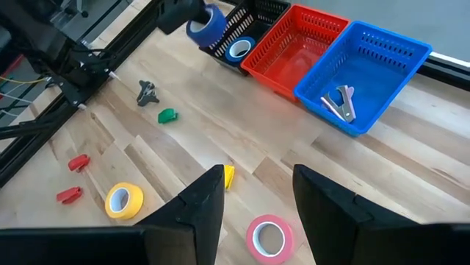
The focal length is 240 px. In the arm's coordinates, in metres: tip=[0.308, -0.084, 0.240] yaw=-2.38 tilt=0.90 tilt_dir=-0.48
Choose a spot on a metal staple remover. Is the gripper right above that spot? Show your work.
Metal staple remover: at (344, 110)
Where the gripper would land: (319, 227)
Offset right in the image ≈ 0.061 m
Offset up in the image ≈ 0.159 m
Image right, in the arm's axes = (cos(yaw), sin(yaw)) = (cos(-2.38), sin(-2.38)) = (-0.724, -0.690)
Image up, in the arm's axes = (-sin(yaw), cos(yaw)) = (0.690, -0.724)
Move = offset right * image right + offset up * image up = 0.061 * (-0.724, -0.690) + 0.159 * (0.690, -0.724) = (0.066, -0.157) m
New position = tip + move = (0.308, -0.084) + (0.066, -0.157) = (0.374, -0.241) m
Length of the move = sqrt(0.066^2 + (-0.157)^2) = 0.170 m
Lined up (within 0.02 m)? 0.170 >= 0.02, so no
